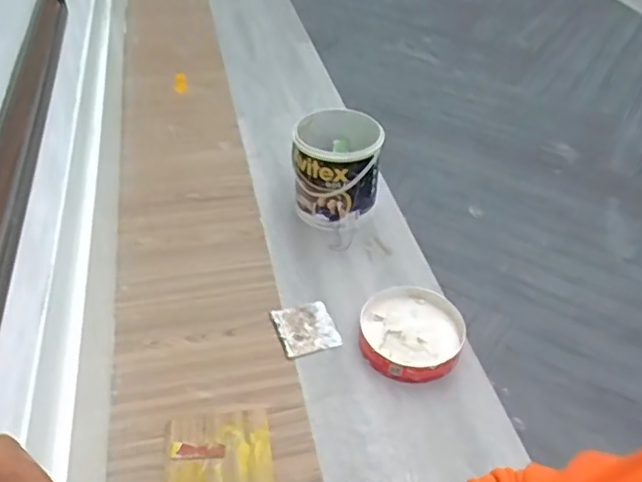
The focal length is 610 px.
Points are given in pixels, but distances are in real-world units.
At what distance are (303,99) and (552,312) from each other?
91.7 cm

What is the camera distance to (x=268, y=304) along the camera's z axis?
3.645ft

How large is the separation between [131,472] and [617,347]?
81.6 cm

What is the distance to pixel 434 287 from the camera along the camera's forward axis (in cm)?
116.3

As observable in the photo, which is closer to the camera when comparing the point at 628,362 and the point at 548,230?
the point at 628,362

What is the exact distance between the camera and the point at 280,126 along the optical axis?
1.556m

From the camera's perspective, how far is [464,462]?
88.1 cm

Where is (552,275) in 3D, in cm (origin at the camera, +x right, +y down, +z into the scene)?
(44.9, 6.7, 117.5)

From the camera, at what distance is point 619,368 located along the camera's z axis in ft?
3.317

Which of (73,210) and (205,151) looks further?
(205,151)

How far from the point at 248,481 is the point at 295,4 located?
6.120ft

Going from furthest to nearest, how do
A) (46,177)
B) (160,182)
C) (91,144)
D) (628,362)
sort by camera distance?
1. (160,182)
2. (91,144)
3. (628,362)
4. (46,177)

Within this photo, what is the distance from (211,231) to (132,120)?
0.499 meters

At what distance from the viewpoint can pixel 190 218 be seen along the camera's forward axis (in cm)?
130.9

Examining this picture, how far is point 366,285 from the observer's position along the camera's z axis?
115.7 cm

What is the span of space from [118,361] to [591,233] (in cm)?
96.3

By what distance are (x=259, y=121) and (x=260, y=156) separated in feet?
0.555

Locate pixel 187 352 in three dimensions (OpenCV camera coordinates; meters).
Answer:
(-0.224, 0.187, 1.015)

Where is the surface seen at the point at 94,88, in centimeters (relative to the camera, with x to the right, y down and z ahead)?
(-47.6, -32.1, 127.4)

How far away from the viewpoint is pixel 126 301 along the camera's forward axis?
3.621 feet

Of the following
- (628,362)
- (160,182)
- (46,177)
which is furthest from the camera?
(160,182)

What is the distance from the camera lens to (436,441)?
35.78 inches

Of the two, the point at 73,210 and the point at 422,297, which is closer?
the point at 73,210
